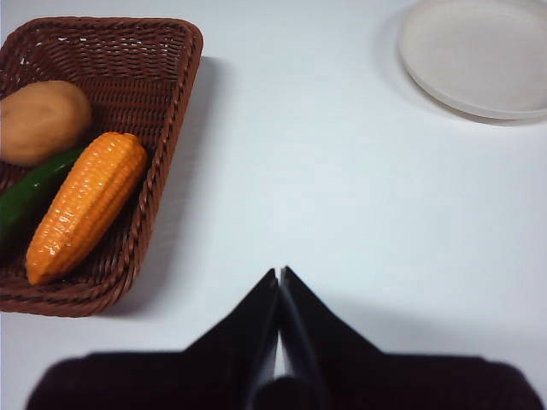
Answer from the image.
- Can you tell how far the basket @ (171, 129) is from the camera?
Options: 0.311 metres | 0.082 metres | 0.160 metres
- 0.311 metres
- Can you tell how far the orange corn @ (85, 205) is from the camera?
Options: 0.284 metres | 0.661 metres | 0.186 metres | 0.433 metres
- 0.284 metres
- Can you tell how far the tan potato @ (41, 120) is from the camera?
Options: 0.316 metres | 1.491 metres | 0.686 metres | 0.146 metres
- 0.316 metres
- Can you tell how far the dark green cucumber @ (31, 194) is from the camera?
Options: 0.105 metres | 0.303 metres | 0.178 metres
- 0.303 metres
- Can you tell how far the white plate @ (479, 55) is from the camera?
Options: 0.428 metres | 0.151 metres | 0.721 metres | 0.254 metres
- 0.428 metres
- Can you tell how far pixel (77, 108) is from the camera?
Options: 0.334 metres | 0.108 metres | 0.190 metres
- 0.334 metres
